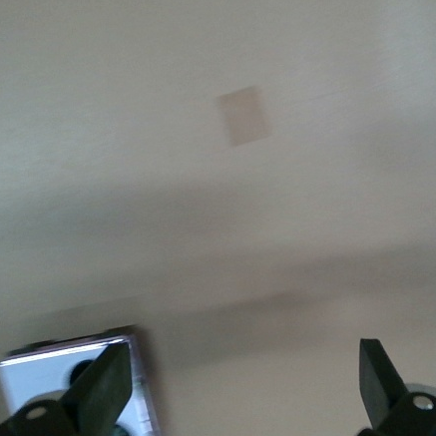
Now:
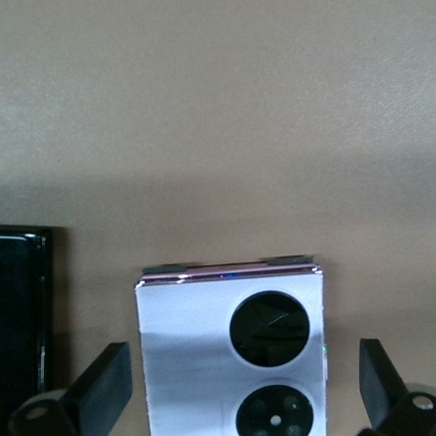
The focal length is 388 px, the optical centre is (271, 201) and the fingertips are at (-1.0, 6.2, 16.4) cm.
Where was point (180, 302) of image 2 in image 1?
[32, 373]
